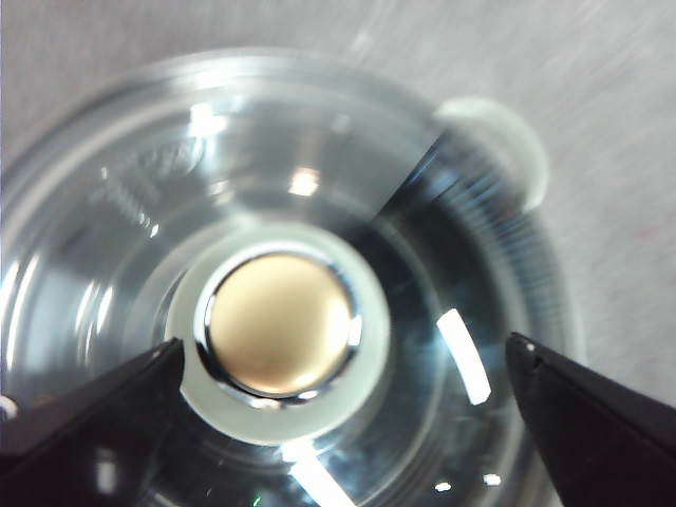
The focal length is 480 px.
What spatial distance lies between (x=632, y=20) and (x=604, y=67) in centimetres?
5.9

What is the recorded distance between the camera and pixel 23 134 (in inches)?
12.96

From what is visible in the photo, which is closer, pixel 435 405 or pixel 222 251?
pixel 222 251

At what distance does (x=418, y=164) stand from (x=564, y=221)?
6.94 inches

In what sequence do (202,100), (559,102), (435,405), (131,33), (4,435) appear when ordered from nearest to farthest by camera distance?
(4,435)
(202,100)
(435,405)
(131,33)
(559,102)

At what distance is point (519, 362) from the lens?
12.4 cm

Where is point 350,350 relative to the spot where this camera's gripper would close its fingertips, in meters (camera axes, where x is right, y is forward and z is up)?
(0.001, 0.016, -0.003)

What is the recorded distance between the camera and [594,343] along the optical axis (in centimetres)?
35.0

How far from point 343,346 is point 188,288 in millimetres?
52

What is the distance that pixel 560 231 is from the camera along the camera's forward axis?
0.37m

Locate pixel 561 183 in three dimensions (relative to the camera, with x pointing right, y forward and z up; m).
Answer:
(0.168, 0.375, 0.055)

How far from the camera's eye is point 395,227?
27.1cm

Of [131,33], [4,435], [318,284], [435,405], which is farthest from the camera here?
[131,33]

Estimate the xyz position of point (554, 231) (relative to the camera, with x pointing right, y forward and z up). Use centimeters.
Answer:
(15.8, 36.6, 1.7)

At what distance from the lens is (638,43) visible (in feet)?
1.35

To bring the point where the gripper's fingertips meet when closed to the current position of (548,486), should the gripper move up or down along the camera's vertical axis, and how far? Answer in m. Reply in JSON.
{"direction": "down", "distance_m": 0.069}

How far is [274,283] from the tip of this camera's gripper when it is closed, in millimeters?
31

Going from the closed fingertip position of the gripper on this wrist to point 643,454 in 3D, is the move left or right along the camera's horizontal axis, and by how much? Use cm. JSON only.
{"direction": "right", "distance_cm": 5.1}

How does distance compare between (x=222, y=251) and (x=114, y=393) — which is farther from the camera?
(x=222, y=251)

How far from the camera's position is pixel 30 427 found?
0.08m

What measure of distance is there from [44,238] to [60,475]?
5.44 inches

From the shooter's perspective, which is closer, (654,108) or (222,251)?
(222,251)

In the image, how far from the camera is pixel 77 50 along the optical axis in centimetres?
34.7

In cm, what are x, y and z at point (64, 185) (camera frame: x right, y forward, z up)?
(-11.2, 19.2, 2.7)

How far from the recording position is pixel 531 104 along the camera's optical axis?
1.270 ft

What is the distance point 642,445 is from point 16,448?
0.339 ft

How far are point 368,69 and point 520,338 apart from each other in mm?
300
